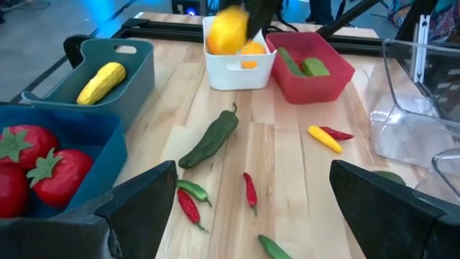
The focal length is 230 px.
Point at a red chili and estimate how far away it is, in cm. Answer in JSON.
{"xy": [185, 201], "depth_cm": 29.6}
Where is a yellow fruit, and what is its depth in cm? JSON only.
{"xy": [226, 40], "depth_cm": 28.3}
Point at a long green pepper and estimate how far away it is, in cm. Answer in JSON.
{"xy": [190, 187], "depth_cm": 31.1}
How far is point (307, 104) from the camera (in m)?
0.459
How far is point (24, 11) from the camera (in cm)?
299.6
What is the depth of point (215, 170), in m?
0.343
